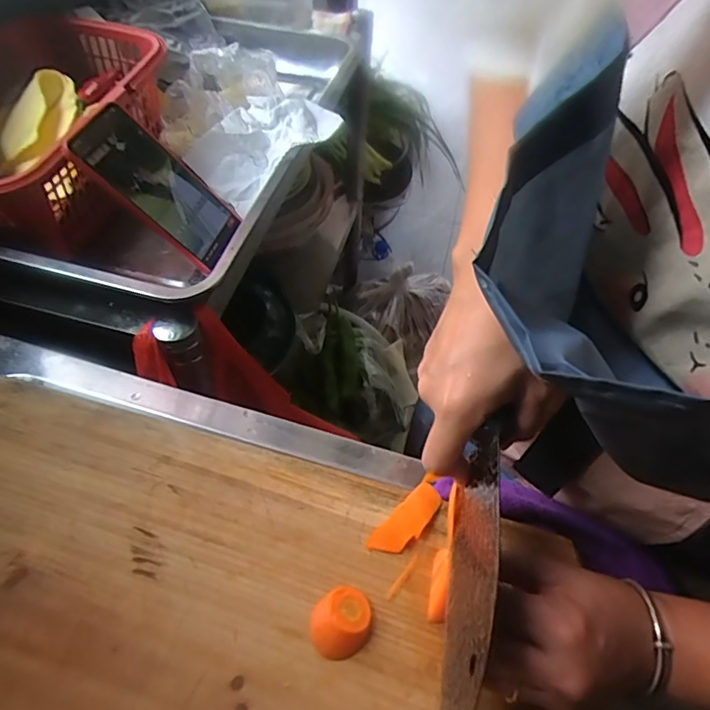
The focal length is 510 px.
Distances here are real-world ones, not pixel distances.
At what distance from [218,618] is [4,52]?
1.774ft

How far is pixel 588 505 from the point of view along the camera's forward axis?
342mm

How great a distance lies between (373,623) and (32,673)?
196 millimetres

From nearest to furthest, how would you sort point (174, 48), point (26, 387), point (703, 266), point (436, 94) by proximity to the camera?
point (703, 266)
point (26, 387)
point (174, 48)
point (436, 94)

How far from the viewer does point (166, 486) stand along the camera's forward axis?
0.356m

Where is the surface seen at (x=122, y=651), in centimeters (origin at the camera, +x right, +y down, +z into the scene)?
(-13.4, 17.1, 29.7)

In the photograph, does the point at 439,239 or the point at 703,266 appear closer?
the point at 703,266

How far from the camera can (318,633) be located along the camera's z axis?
30.1 cm

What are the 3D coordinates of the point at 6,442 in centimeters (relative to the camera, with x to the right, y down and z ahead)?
(-25.1, 6.3, 37.2)

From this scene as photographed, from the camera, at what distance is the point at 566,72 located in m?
0.185

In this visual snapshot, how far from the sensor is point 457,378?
272 millimetres

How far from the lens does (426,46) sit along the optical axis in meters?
1.489

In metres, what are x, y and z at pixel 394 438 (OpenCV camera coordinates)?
(0.067, 0.141, 0.865)

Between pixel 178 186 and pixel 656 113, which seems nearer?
pixel 656 113

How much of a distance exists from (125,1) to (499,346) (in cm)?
63.1

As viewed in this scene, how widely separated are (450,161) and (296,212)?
2.680 feet

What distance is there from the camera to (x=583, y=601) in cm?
26.6

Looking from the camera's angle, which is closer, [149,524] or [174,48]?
[149,524]

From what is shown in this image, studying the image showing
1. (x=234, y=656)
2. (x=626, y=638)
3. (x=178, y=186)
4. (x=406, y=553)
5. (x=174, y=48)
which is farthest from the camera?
(x=174, y=48)

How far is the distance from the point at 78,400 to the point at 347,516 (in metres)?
0.225

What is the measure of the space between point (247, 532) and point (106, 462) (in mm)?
116

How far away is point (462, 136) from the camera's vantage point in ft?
5.835

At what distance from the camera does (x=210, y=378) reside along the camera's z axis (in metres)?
0.517
